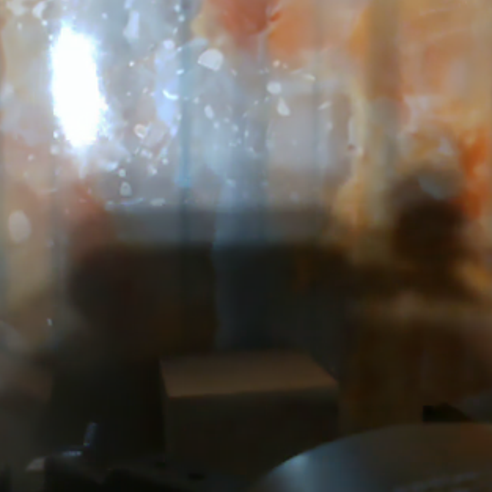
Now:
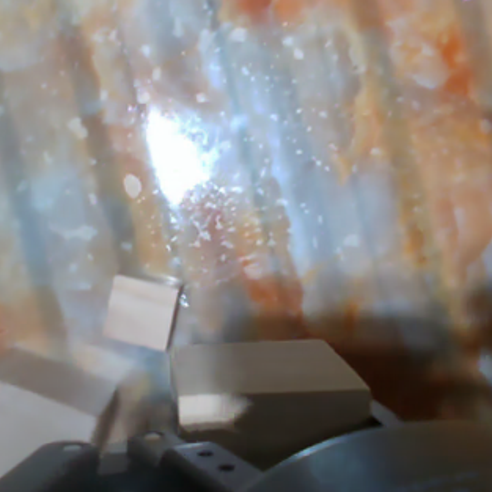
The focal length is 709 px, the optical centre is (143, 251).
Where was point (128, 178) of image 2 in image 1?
[15, 216]
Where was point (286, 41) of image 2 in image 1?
[272, 87]
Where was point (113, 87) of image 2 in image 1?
[24, 82]
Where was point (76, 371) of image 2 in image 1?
out of view
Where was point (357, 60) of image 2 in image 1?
[355, 138]
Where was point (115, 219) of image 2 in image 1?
out of view
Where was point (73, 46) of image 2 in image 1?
out of view
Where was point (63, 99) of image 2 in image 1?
out of view
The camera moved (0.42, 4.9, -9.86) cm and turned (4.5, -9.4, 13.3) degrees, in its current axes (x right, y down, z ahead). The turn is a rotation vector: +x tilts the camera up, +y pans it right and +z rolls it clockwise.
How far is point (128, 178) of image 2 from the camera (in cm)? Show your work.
In image 1: (15, 216)
Lens distortion: small
Without the rotation = (15, 216) rotated by (-4.5, 9.4, -13.3) degrees = (134, 288)
Parallax in y = 288 - 178 = 110 px
Pixels from centre = 288 - 251 = 37 px
Depth = (focal length × move down - pixels from centre × move ahead) / parallax = (709 × 4.9 - 37 × (-9.86)) / 110 = (3474.1 - (-364.82)) / 110 = 3838.92 / 110 = 34.9 cm
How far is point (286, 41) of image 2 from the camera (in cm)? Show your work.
In image 1: (272, 87)
Lens distortion: small
Without the rotation = (272, 87) rotated by (-4.5, 9.4, -13.3) degrees = (356, 100)
Parallax in x = 356 - 286 = 70 px
Pixels from centre = 356 - 143 = 213 px
Depth = (focal length × move right - pixels from centre × move ahead) / parallax = (709 × 0.42 - 213 × (-9.86)) / 70 = (297.78 - (-2100.18)) / 70 = 2397.96 / 70 = 34.3 cm
